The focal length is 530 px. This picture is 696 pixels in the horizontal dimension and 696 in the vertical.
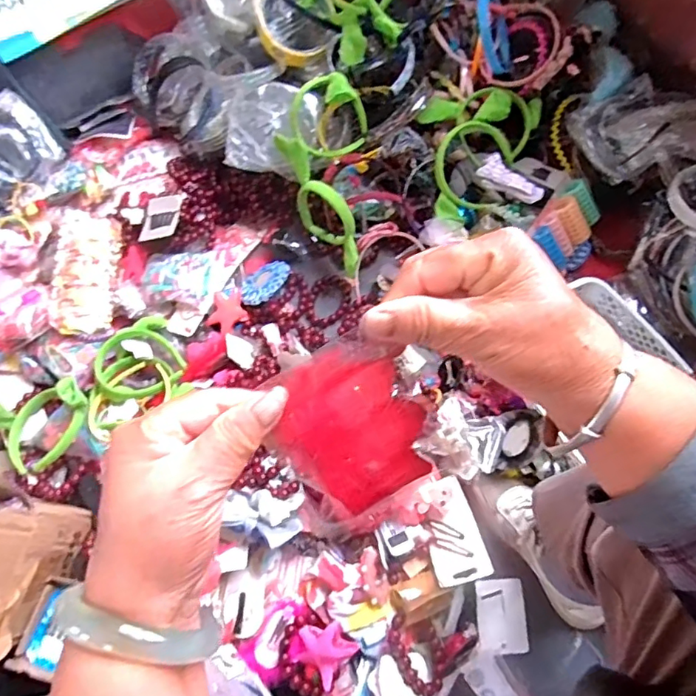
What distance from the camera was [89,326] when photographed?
2.724 ft

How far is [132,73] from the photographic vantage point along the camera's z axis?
1.032 meters

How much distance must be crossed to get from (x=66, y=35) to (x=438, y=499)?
1.016 m

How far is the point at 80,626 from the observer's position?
225mm

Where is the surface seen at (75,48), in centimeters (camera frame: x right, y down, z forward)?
(-50.0, -55.0, 97.9)

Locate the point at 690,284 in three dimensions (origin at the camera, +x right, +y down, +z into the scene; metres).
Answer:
(0.459, -0.086, 0.714)

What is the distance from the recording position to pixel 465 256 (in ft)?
0.782

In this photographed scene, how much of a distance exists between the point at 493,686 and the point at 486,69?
907 millimetres

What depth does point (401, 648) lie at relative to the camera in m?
0.639

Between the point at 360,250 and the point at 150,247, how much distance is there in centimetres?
37.2

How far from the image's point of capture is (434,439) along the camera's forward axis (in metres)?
0.758

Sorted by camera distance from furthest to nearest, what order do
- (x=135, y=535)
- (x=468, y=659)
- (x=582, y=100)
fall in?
(x=582, y=100)
(x=468, y=659)
(x=135, y=535)

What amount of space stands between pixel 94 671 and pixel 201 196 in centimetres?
83.9

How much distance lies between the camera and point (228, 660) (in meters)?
0.630

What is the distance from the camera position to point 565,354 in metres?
0.231

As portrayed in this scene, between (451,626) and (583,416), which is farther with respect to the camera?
(451,626)

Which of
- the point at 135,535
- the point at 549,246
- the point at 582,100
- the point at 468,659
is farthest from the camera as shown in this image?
the point at 582,100

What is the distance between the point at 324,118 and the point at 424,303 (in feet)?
2.501

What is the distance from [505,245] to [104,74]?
1.076 meters

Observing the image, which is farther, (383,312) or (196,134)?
(196,134)

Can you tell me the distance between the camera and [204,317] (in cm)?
88.9

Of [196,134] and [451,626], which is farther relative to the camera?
[196,134]

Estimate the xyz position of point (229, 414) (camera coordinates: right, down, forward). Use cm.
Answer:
(-5.4, 3.0, 24.4)
